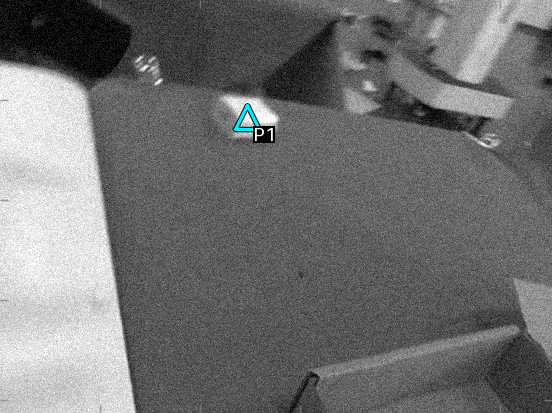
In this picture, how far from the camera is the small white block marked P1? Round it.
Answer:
It's roughly 0.54 m from the lens.
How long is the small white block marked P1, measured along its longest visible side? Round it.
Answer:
That's around 0.07 m.
